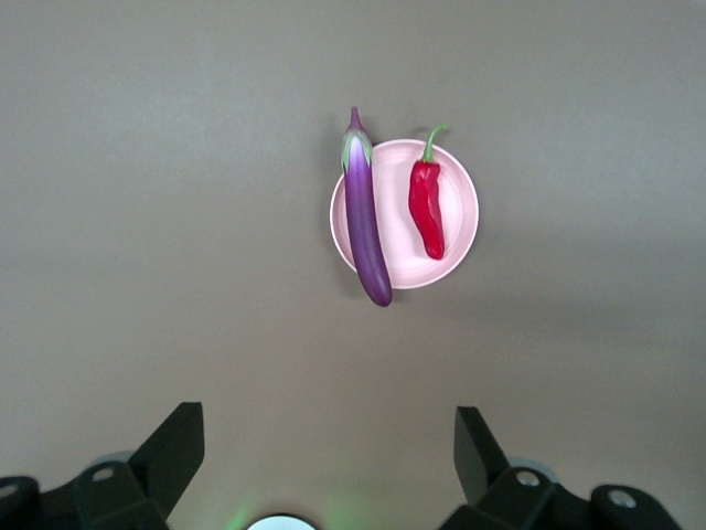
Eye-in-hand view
Input: Figure out the three-component gripper-frame offset to the eggplant. (Unit: centimetres) Answer in JSON. Positive means right and down and forward.
Output: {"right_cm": 2.0, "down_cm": -8.3, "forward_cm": 38.3}
